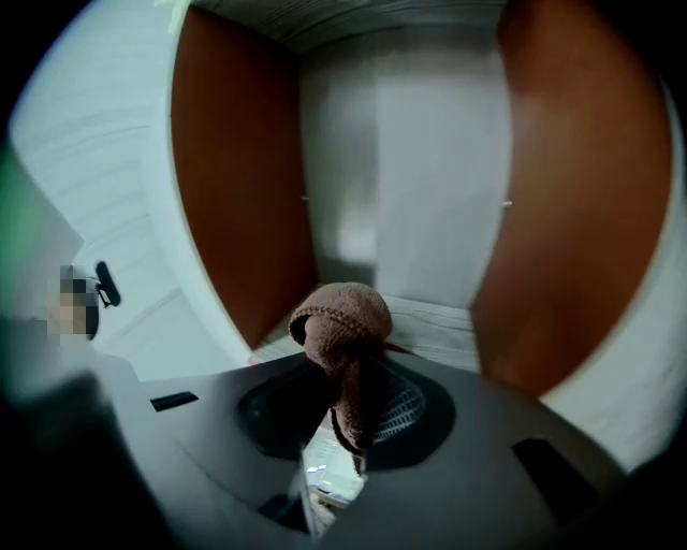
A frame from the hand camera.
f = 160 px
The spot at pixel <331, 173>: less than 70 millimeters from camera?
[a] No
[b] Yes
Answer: a
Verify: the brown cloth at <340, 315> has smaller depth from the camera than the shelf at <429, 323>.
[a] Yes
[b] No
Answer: a
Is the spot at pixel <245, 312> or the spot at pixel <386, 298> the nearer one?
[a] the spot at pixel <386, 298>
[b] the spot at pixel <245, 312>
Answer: b
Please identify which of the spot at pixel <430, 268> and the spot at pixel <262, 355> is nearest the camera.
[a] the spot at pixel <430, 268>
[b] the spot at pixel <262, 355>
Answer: b
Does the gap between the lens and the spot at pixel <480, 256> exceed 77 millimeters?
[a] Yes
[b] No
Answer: a
